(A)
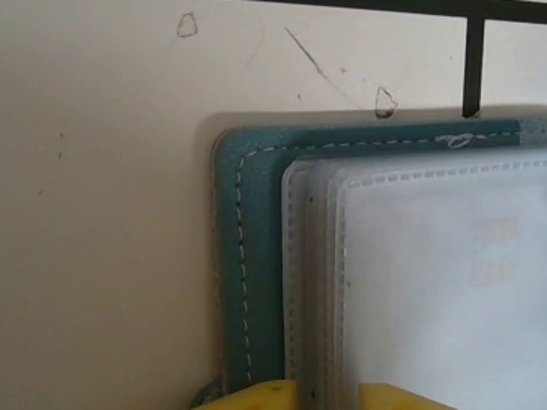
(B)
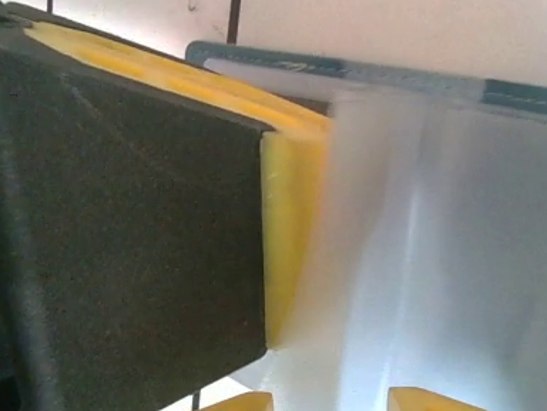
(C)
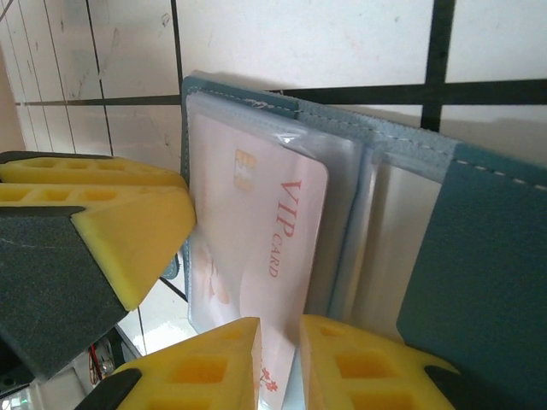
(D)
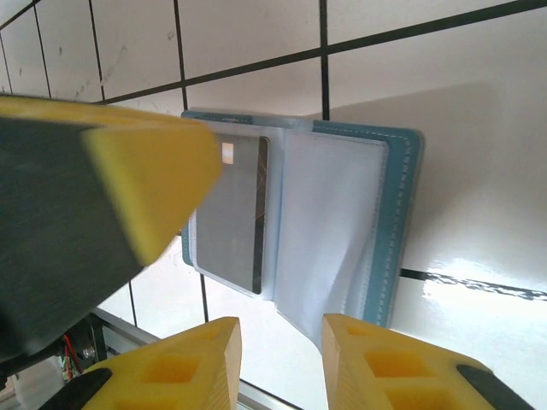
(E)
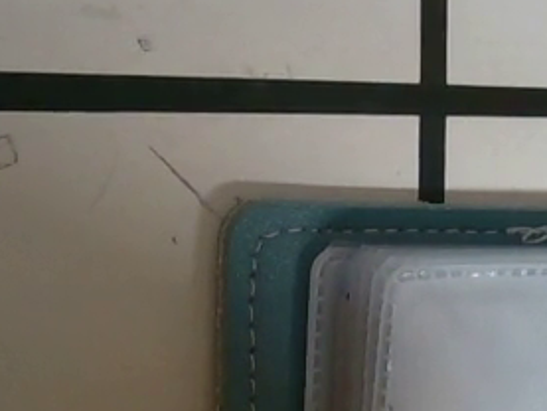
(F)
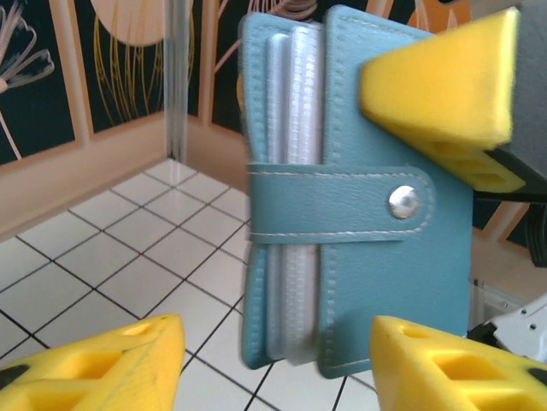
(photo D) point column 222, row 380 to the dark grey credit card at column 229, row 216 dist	130 millimeters
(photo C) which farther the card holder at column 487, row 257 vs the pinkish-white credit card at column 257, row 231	the pinkish-white credit card
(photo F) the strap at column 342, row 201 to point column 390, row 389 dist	47 millimeters
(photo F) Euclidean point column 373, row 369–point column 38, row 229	700 millimeters
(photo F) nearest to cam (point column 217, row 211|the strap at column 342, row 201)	the strap at column 342, row 201
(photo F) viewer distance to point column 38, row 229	619 millimeters
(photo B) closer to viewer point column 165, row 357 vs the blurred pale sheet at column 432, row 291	point column 165, row 357
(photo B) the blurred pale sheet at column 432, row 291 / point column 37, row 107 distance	100 millimeters
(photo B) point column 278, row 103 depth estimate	105 millimeters
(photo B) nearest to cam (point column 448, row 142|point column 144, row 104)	point column 144, row 104
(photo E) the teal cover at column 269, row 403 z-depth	91 millimeters
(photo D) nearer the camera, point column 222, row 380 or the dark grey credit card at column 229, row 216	point column 222, row 380
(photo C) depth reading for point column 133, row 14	149 millimeters
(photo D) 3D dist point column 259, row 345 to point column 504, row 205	158 millimeters
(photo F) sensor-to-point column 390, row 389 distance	77 millimeters
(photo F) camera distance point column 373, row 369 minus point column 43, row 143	-529 millimeters
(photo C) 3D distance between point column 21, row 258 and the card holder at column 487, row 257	107 millimeters
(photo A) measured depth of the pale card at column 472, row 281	98 millimeters
